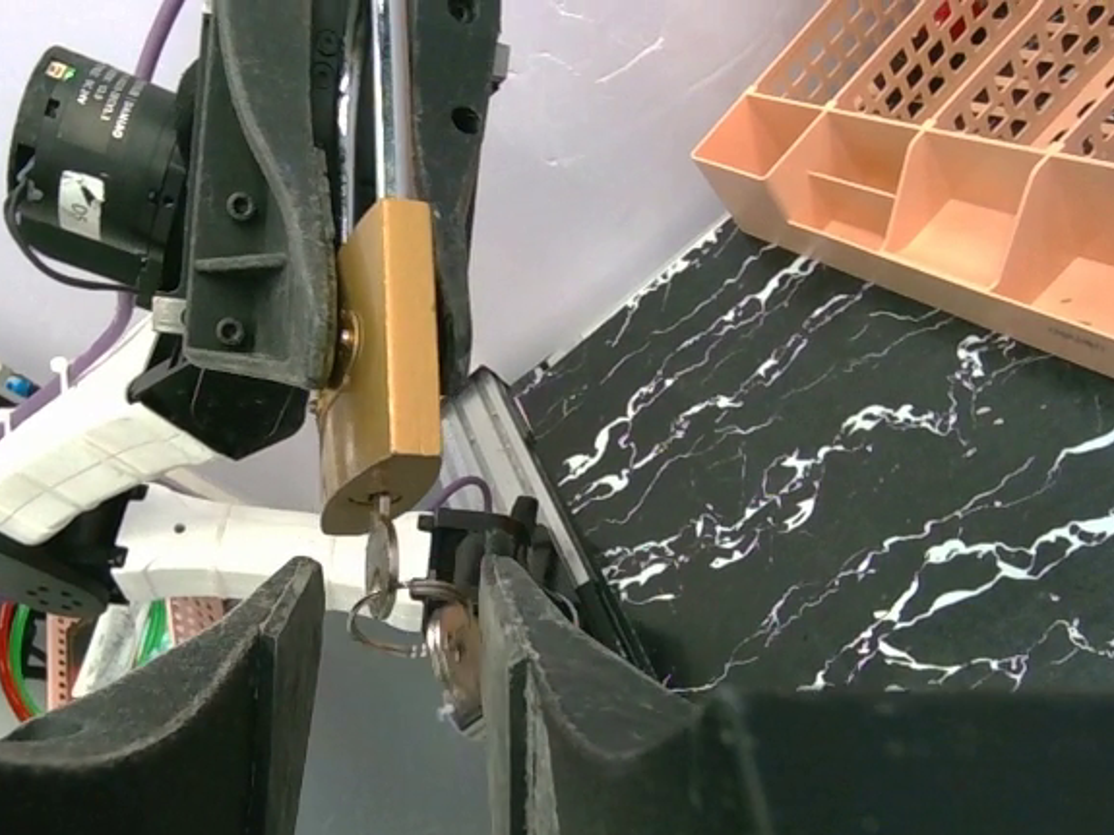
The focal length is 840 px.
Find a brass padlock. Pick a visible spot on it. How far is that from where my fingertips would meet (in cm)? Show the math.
Where the fingertips would meet: pixel (396, 573), depth ~ 14.9 cm
Brass padlock: pixel (380, 407), depth ~ 13.5 cm
Forward = object depth - fingertip depth = 13.5 - 14.9 = -1.4 cm
Right of the fingertips ~ -0.2 cm
Down from the fingertips ~ -2.8 cm
Total distance = sqrt(forward**2 + right**2 + down**2) = sqrt((-1.4)**2 + (-0.2)**2 + (-2.8)**2) = 3.1 cm
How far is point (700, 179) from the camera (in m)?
0.744
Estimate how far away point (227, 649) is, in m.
0.097
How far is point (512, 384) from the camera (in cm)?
82.2
